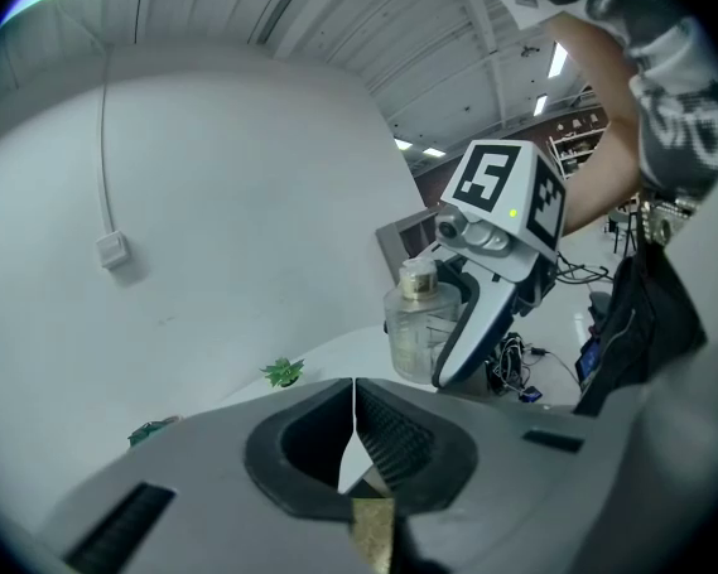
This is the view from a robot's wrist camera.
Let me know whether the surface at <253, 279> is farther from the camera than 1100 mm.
No.

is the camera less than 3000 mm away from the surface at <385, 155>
Yes.

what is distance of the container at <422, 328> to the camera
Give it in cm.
13.9 cm.

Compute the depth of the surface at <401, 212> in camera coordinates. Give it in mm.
1420 mm.

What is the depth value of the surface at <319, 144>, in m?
0.926 m.

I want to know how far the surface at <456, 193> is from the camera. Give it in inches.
5.6 in.

